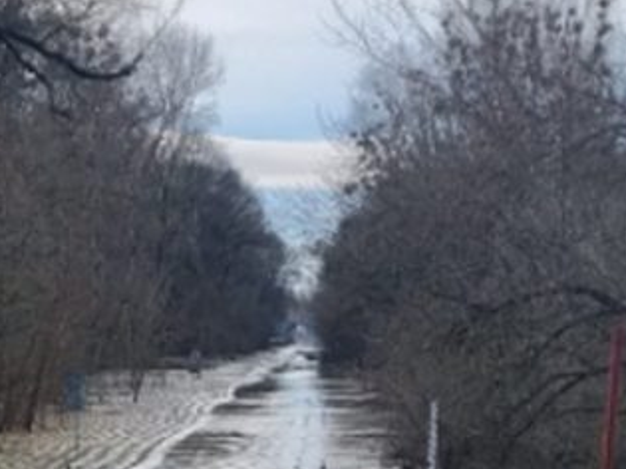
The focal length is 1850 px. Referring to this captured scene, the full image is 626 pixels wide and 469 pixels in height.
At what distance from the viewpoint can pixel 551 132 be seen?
34.8 meters

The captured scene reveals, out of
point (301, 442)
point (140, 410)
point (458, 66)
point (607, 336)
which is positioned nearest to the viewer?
point (607, 336)

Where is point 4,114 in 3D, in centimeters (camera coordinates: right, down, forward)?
(-858, -335, 5124)

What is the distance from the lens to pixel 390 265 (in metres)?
51.7

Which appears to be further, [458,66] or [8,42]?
[458,66]

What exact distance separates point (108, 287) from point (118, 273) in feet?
23.1

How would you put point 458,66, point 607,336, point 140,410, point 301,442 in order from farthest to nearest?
1. point 140,410
2. point 301,442
3. point 458,66
4. point 607,336

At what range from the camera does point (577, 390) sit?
33.4 metres

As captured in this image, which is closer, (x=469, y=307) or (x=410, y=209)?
(x=469, y=307)

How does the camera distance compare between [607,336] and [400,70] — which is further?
[400,70]

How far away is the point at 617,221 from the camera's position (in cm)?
3338

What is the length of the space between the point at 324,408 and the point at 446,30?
1157 inches

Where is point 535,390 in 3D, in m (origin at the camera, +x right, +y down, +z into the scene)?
(3.89, 2.74, 32.49)

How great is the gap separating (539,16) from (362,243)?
45.8 feet

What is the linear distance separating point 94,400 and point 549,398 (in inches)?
1635

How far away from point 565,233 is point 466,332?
2.65 m

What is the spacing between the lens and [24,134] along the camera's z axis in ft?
167

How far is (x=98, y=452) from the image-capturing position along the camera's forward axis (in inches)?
1864

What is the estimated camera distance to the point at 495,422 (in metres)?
33.9

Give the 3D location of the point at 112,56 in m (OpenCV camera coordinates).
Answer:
(-5.91, -5.24, 54.37)

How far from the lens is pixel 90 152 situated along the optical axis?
65027 millimetres

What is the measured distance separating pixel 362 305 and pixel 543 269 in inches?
1187

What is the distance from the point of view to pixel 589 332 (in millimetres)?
32346
